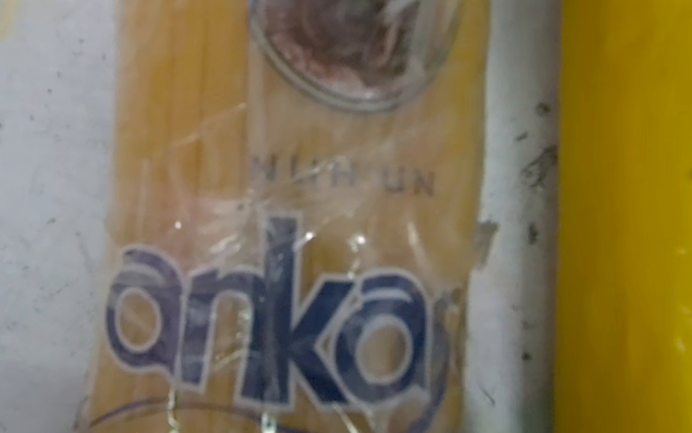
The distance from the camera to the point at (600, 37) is nine centimetres.
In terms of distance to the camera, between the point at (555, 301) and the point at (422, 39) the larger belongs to the point at (555, 301).
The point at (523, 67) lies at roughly ten centimetres from the camera.
